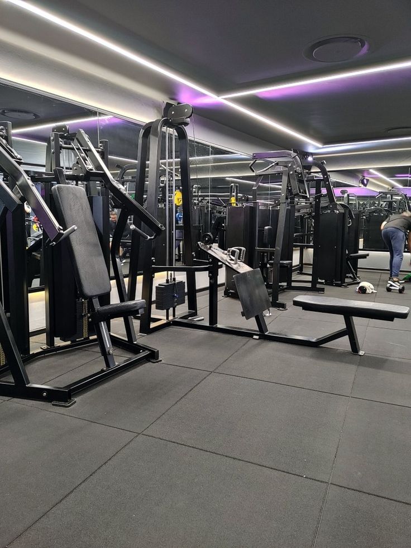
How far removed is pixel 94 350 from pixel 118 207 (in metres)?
1.34

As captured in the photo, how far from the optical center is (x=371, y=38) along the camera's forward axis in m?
3.74

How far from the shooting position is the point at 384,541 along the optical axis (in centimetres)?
145

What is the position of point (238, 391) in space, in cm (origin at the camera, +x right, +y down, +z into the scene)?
(23, 82, 273)

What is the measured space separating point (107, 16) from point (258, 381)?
3315 millimetres

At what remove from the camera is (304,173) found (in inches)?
240

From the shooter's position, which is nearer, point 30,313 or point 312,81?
point 30,313

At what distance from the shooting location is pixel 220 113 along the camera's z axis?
638 cm

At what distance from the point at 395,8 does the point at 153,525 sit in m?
3.97

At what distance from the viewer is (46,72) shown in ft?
12.9

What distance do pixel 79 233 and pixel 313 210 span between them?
19.0 feet

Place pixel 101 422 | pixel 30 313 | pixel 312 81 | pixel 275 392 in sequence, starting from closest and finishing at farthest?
pixel 101 422 < pixel 275 392 < pixel 30 313 < pixel 312 81

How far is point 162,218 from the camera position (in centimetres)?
516

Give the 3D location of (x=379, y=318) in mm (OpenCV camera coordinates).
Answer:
(1439, 365, 3254)

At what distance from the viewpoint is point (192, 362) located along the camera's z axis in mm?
3305

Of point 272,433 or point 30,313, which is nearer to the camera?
point 272,433

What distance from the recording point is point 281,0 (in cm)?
309

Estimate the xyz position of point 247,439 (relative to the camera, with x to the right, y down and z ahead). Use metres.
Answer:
(0.23, 0.90, 2.13)

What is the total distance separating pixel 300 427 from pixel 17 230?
93.1 inches

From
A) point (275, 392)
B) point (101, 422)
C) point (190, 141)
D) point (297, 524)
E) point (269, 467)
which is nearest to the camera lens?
point (297, 524)

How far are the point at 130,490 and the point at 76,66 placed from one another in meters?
4.28

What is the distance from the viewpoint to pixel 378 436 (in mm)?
2168
